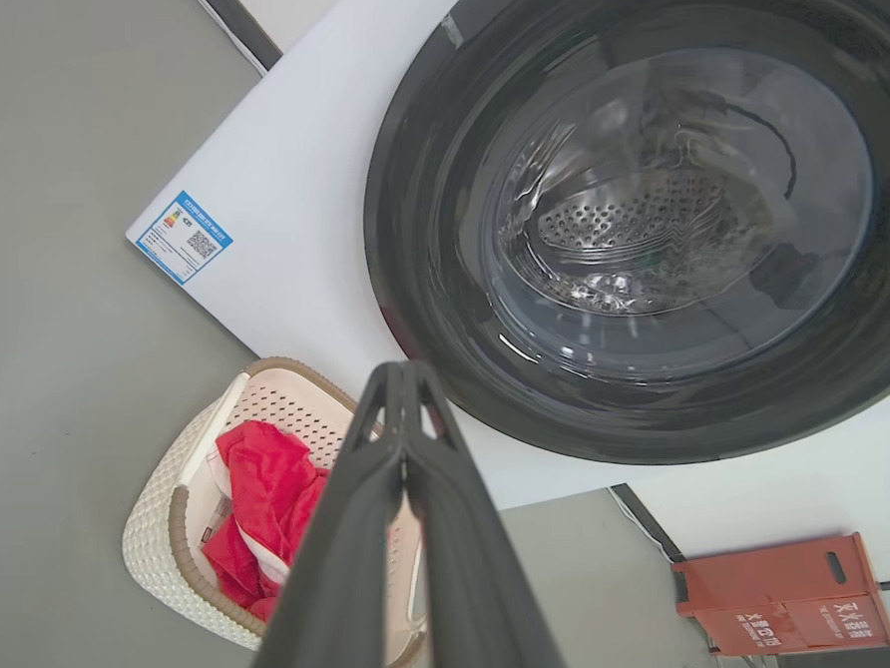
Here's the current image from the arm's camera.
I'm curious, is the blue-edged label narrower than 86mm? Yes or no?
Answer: yes
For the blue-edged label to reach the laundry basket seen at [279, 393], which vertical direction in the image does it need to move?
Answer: down
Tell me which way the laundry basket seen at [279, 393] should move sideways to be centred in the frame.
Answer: right
